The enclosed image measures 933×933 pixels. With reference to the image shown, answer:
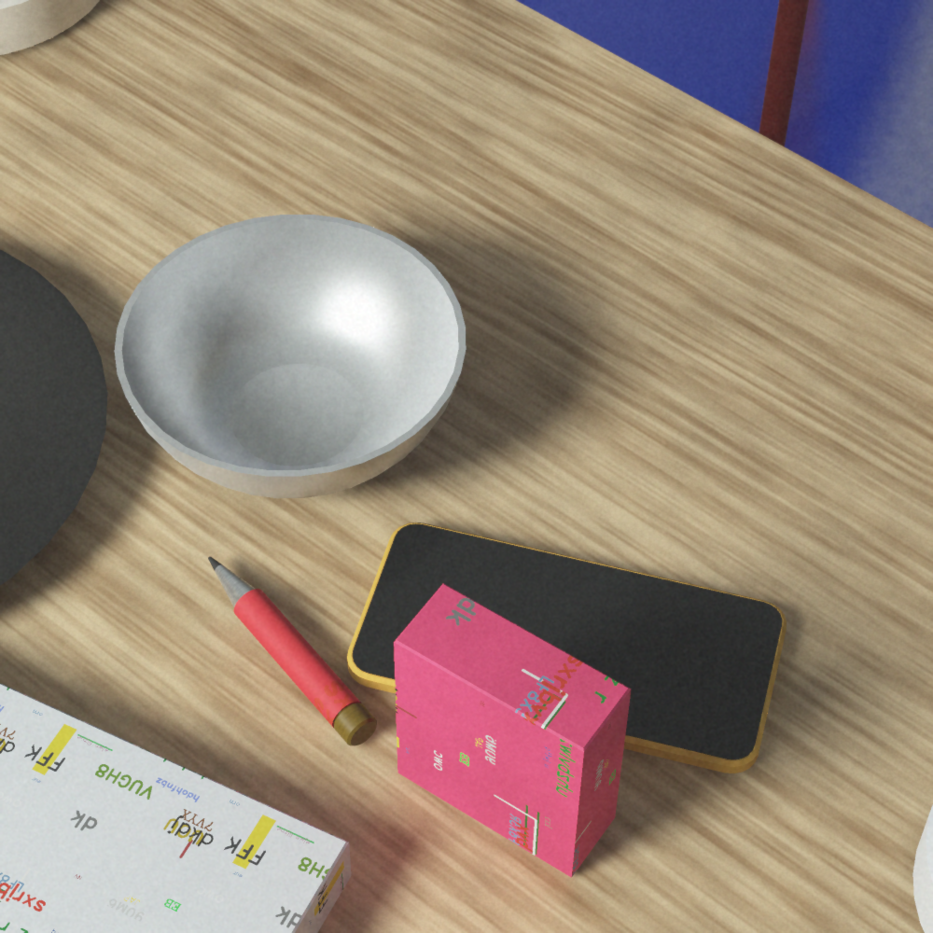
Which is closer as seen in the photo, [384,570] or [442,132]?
[384,570]

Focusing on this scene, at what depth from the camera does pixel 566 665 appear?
2.431 ft

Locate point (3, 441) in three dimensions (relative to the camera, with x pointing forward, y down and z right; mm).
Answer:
(906, -10, -192)

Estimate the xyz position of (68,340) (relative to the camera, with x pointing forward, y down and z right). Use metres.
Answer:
(0.925, -0.053, -0.168)

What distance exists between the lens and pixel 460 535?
0.875m

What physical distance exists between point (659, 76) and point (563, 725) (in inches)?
66.03

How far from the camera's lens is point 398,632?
84.6 cm

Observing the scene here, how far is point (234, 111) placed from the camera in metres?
1.040

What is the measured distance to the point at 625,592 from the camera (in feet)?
2.817

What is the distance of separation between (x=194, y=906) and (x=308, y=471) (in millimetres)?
176

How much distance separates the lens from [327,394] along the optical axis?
926 mm

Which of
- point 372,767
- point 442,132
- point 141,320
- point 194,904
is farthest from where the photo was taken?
point 442,132

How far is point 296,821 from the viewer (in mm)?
774

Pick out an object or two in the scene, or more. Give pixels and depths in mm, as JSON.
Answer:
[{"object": "marker", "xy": [298, 659], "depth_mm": 831}, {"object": "bowl", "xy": [290, 354], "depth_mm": 939}]

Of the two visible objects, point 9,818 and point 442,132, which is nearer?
point 9,818

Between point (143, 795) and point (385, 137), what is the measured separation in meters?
0.378

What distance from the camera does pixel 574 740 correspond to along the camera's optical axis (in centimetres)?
72.3

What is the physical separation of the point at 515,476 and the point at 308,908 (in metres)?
0.225
